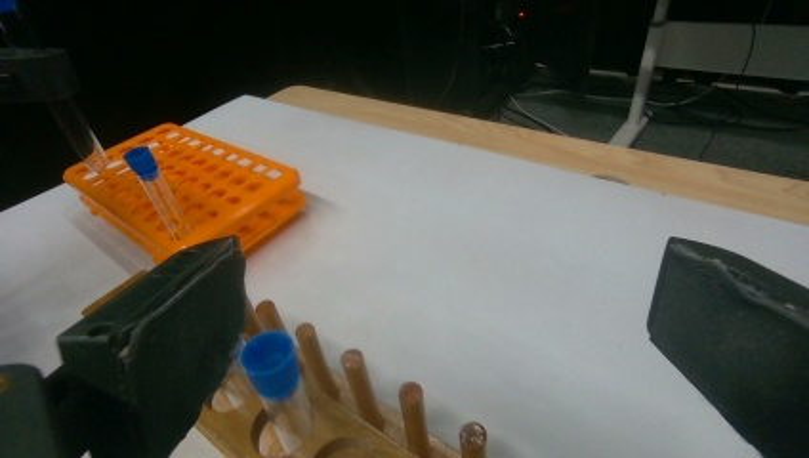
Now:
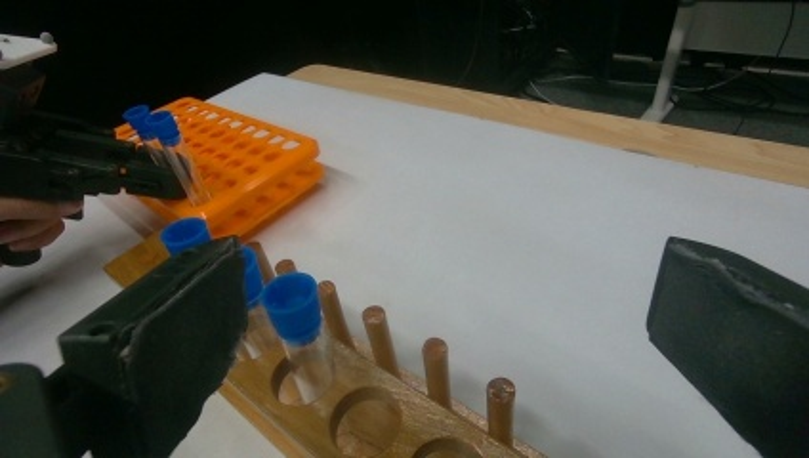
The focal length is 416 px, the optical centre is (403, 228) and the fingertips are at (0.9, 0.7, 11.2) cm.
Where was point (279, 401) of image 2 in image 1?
[258, 453]
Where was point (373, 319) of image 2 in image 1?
[351, 363]
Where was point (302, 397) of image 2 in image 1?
[282, 446]
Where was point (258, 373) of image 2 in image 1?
[238, 423]
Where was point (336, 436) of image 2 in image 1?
out of view
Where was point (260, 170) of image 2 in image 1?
[243, 200]
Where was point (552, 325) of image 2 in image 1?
[528, 355]
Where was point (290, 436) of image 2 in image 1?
out of view
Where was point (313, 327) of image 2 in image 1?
[291, 383]
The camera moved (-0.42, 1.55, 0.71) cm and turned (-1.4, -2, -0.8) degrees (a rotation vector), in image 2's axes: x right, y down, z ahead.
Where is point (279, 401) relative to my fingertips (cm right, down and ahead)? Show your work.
In image 1: (258, 453)
Lens distortion: small
With the camera's turn undone = (258, 453) rotated by (1.4, 2, 0.8) degrees = (273, 436)
Parallax in y = 436 - 401 = 35 px
Pixels from centre = 436 - 228 = 208 px
Depth = (focal length · move down - pixels from centre · move ahead) / parallax = (416 · 1.55 - 208 · 0.71) / 35 = (644.8 - 147.68) / 35 = 497.12 / 35 = 14.2 cm
Right of the camera = (x - centre x) · depth / focal length = (279 - 403) · 14.2 / 416 = -4.2 cm
Down from the camera = (y - centre y) · depth / focal length = (401 - 228) · 14.2 / 416 = 5.9 cm
From the fingertips = (right, down, depth) - fingertips = (-4.2, 5.9, 14.2) - (0.9, 0.7, 11.2) = (-5.1, 5.2, 3.0) cm
Between the fingers? no
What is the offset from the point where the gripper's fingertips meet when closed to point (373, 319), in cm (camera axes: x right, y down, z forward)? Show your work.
In image 1: (351, 363)
Lens distortion: small
With the camera's turn undone = (351, 363) rotated by (1.4, 2, 0.8) degrees = (364, 351)
Parallax in y = 351 - 319 = 32 px
Pixels from centre = 351 - 228 = 123 px
Depth = (focal length · move down - pixels from centre · move ahead) / parallax = (416 · 1.55 - 123 · 0.71) / 32 = (644.8 - 87.33) / 32 = 557.47 / 32 = 17.4 cm
Right of the camera = (x - centre x) · depth / focal length = (373 - 403) · 17.4 / 416 = -1.3 cm
Down from the camera = (y - centre y) · depth / focal length = (319 - 228) · 17.4 / 416 = 3.8 cm
From the fingertips = (right, down, depth) - fingertips = (-1.3, 3.8, 17.4) - (0.9, 0.7, 11.2) = (-2.2, 3.1, 6.2) cm
Between the fingers? no
